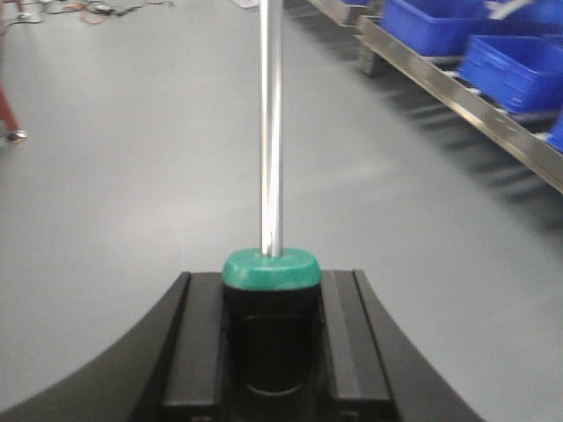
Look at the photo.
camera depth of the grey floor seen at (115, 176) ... 68.7 in
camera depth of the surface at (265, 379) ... 4.3 in
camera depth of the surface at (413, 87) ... 93.3 in
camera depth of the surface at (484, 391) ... 47.6 in
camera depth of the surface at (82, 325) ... 50.3 in
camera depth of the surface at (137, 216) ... 62.6 in
